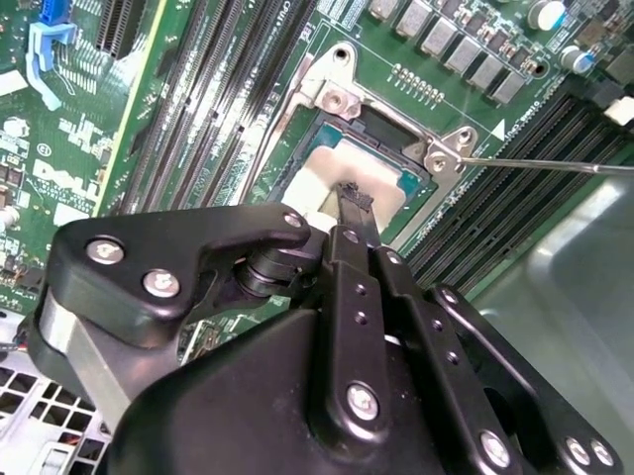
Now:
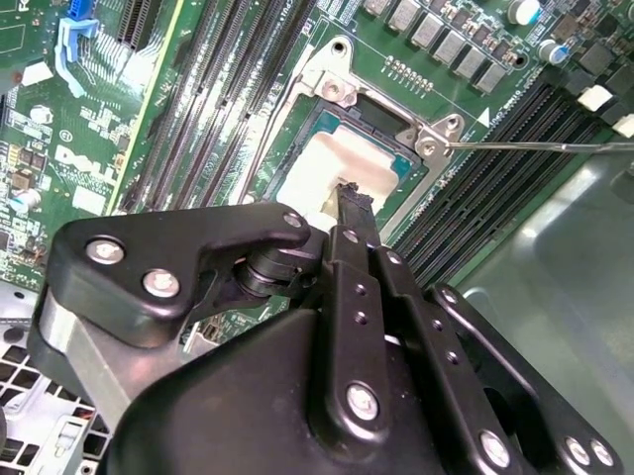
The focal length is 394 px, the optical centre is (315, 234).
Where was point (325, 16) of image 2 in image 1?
[326, 20]
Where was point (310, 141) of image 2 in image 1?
[310, 155]
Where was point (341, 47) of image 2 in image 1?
[343, 54]
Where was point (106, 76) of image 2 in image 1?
[86, 86]
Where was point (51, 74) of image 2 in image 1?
[25, 84]
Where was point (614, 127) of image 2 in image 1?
out of view
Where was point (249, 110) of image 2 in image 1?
[242, 122]
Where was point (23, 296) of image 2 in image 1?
[5, 315]
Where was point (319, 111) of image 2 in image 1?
[319, 124]
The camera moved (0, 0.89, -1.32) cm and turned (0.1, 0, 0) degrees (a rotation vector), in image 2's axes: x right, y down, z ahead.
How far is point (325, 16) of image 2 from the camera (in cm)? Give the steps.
Same point in image 1: (326, 20)
Lens distortion: small
Corrected for the turn = (326, 20) rotated by (-0.1, 0, 0) degrees = (326, 21)
Parallax in y = 21 − 16 = 5 px, too small to triangulate
Depth ≈ 13.9 cm
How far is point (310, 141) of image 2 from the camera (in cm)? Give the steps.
Same point in image 1: (310, 155)
Lens distortion: small
Corrected for the turn = (310, 155) rotated by (-0.1, 0, 0) degrees = (310, 156)
Parallax in y = 156 − 141 = 15 px
Pixels from centre = 156 − 234 = -78 px
Depth = (focal length × move down − pixels from centre × move ahead) / parallax = (394 × 0.89 − (-78) × (-1.32)) / 15 = (350.66 − 102.96) / 15 = 247.7 / 15 = 16.5 cm
